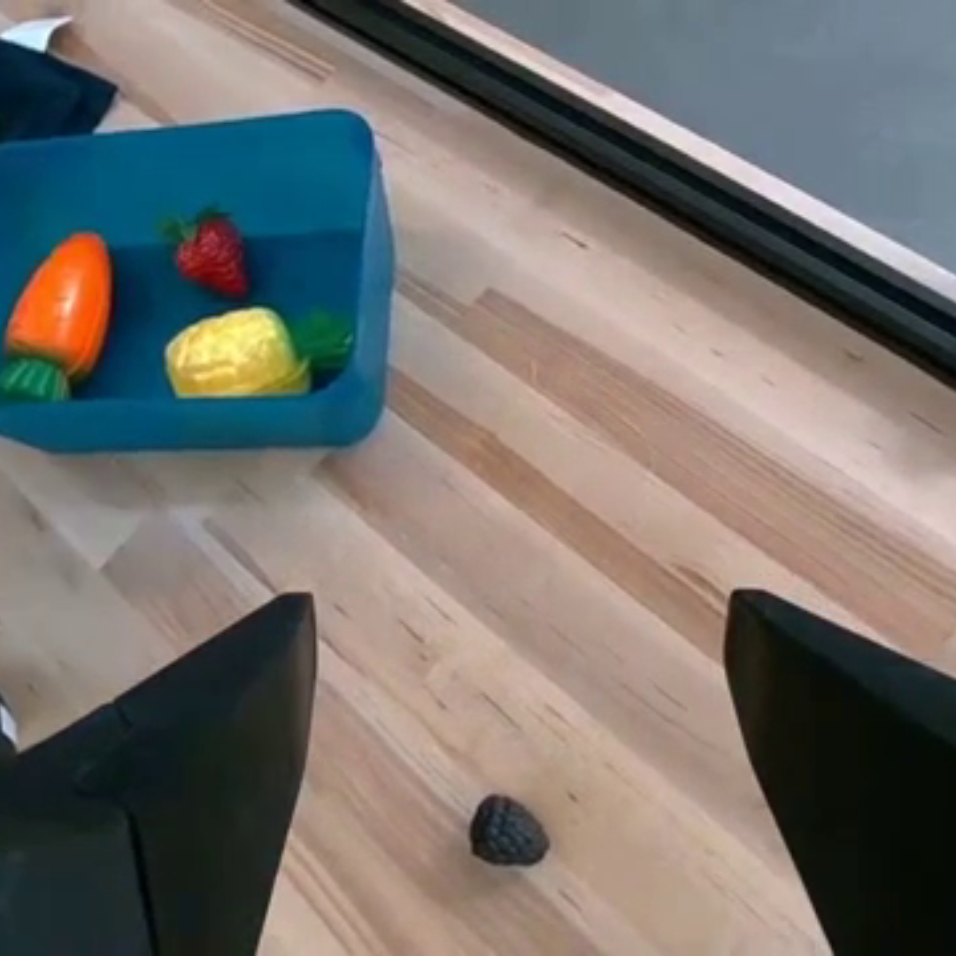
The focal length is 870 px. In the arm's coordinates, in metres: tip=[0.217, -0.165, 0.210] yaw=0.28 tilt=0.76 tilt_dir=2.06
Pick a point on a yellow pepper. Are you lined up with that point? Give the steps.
Yellow pepper: at (235, 349)
Spot straight below the gripper: (599, 753)
Offset right in the picture ≈ -0.128 m
Offset up in the picture ≈ 0.148 m
Picture right, in the arm's axes = (cos(yaw), sin(yaw)) = (cos(0.28), sin(0.28)) = (0.961, 0.276)
Picture up, in the arm's axes = (-sin(yaw), cos(yaw)) = (-0.276, 0.961)
Move = offset right × picture right + offset up × picture up = -0.128 × (0.961, 0.276) + 0.148 × (-0.276, 0.961) = (-0.164, 0.107) m
Target = tip + move = (0.217, -0.165) + (-0.164, 0.107) = (0.053, -0.058) m
Length of the move = √((-0.164)² + 0.107²) = 0.196 m
Lined up (within 0.02 m)? 0.196 ≥ 0.02, so no
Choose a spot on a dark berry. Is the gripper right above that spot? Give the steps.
Dark berry: at (505, 835)
Spot straight below the gripper: (599, 753)
Offset right in the picture ≈ -0.032 m
Offset up in the picture ≈ -0.027 m
Picture right, in the arm's axes = (cos(yaw), sin(yaw)) = (cos(0.28), sin(0.28)) = (0.961, 0.276)
Picture up, in the arm's axes = (-sin(yaw), cos(yaw)) = (-0.276, 0.961)
Move = offset right × picture right + offset up × picture up = -0.032 × (0.961, 0.276) + (-0.027) × (-0.276, 0.961) = (-0.023, -0.035) m
Target = tip + move = (0.217, -0.165) + (-0.023, -0.035) = (0.194, -0.200) m
Length of the move = √((-0.023)² + (-0.035)²) = 0.042 m
Lined up (within 0.02 m)? 0.042 ≥ 0.02, so no
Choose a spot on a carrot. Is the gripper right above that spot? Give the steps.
Carrot: at (57, 327)
Spot straight below the gripper: (599, 753)
Offset right in the picture ≈ -0.219 m
Offset up in the picture ≈ 0.175 m
Picture right, in the arm's axes = (cos(yaw), sin(yaw)) = (cos(0.28), sin(0.28)) = (0.961, 0.276)
Picture up, in the arm's axes = (-sin(yaw), cos(yaw)) = (-0.276, 0.961)
Move = offset right × picture right + offset up × picture up = -0.219 × (0.961, 0.276) + 0.175 × (-0.276, 0.961) = (-0.259, 0.108) m
Target = tip + move = (0.217, -0.165) + (-0.259, 0.108) = (-0.042, -0.057) m
Length of the move = √((-0.259)² + 0.108²) = 0.281 m
Lined up (within 0.02 m)? 0.281 ≥ 0.02, so no
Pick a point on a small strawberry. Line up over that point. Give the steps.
Small strawberry: at (211, 242)
Spot straight below the gripper: (599, 753)
Offset right in the picture ≈ -0.152 m
Offset up in the picture ≈ 0.212 m
Picture right, in the arm's axes = (cos(yaw), sin(yaw)) = (cos(0.28), sin(0.28)) = (0.961, 0.276)
Picture up, in the arm's axes = (-sin(yaw), cos(yaw)) = (-0.276, 0.961)
Move = offset right × picture right + offset up × picture up = -0.152 × (0.961, 0.276) + 0.212 × (-0.276, 0.961) = (-0.205, 0.162) m
Target = tip + move = (0.217, -0.165) + (-0.205, 0.162) = (0.012, -0.003) m
Length of the move = √((-0.205)² + 0.162²) = 0.261 m
Lined up to begin with (within 0.02 m)? 0.261 ≥ 0.02, so no
